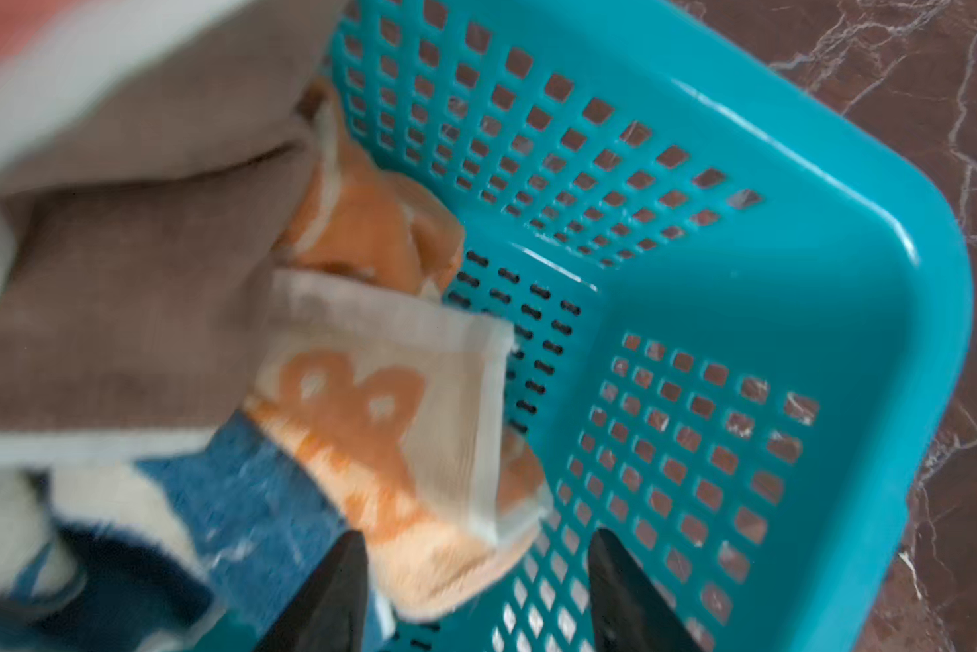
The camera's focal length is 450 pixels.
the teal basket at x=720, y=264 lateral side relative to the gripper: Right.
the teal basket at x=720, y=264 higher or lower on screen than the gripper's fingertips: Higher.
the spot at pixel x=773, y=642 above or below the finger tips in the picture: Below.
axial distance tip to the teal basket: 0.066 metres.
